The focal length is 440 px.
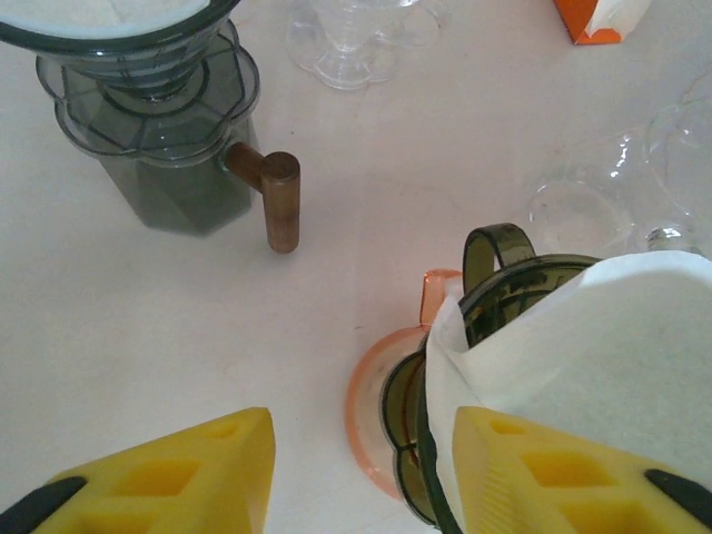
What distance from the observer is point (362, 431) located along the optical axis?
0.265 m

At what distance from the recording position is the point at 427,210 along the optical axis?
0.321 meters

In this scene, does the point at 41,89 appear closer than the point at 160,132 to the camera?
No

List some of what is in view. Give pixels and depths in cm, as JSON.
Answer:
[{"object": "pale counter", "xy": [366, 200], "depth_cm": 31.4}, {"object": "brown wooden handle", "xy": [280, 198], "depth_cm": 21.8}]

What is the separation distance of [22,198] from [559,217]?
374 mm

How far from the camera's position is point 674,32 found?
0.428 m

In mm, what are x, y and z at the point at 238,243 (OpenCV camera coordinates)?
(-78, -15, 289)

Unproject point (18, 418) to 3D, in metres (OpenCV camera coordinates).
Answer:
(-0.186, 0.084, 0.238)

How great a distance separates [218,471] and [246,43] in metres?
0.344

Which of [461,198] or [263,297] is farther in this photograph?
[461,198]

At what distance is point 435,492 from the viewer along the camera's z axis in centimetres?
11.7

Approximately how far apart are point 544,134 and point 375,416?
265 mm

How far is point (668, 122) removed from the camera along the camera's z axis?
39.0 cm

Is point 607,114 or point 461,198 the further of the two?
point 607,114

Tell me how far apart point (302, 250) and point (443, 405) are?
0.194m

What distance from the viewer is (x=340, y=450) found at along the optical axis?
0.263m

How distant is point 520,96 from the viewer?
1.210ft

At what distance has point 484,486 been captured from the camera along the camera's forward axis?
0.073 metres
